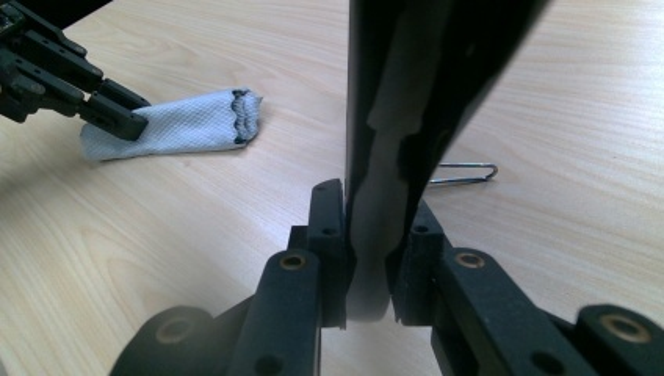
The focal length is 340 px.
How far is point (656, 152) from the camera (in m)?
0.185
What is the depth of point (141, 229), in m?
0.226
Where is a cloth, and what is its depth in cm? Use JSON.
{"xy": [205, 122], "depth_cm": 25.5}
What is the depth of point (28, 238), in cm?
24.3
